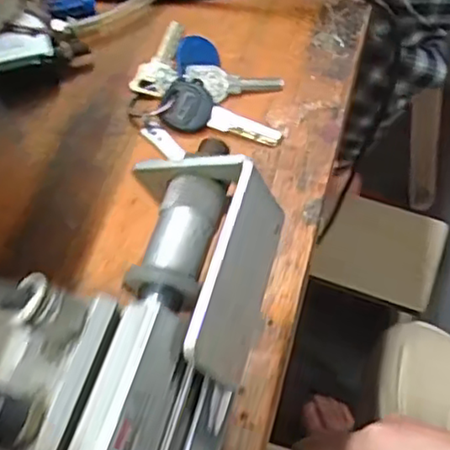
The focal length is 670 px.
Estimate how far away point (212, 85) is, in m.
0.368
